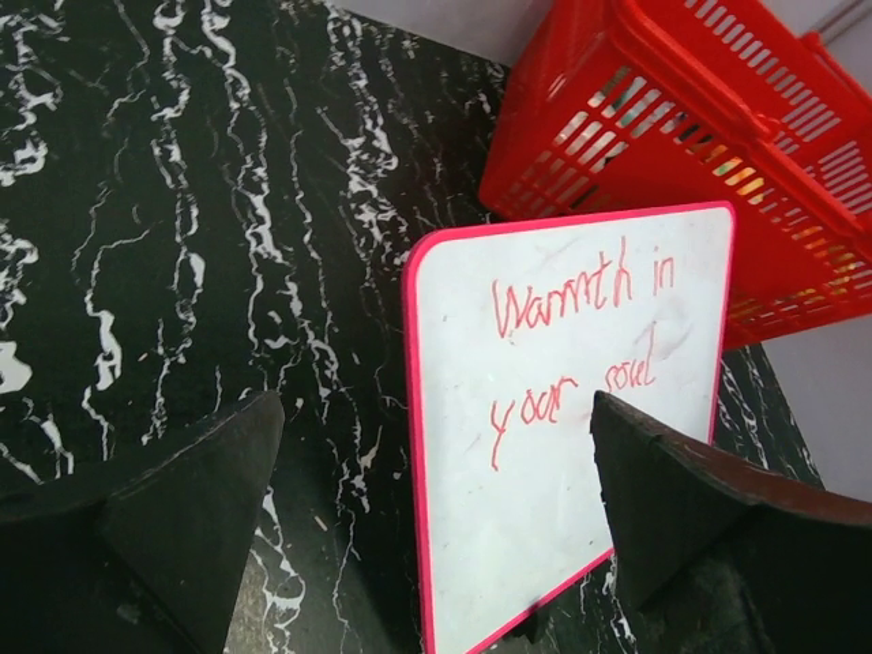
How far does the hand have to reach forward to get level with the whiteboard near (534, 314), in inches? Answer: Approximately 5.3 inches.
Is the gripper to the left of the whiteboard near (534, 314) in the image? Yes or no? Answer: Yes.
